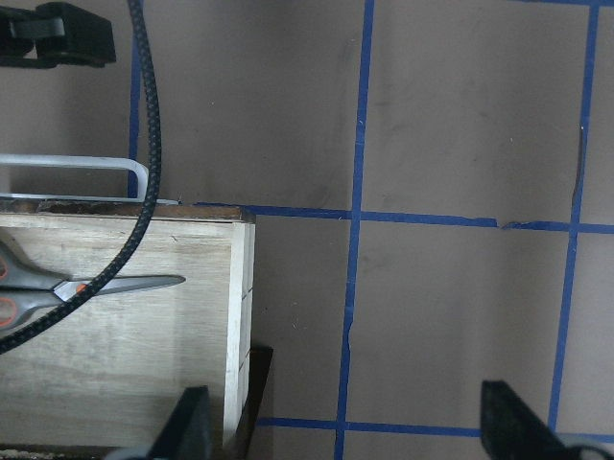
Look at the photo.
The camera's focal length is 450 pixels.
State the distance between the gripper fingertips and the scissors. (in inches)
The gap from the gripper tips to the scissors is around 12.2 inches.
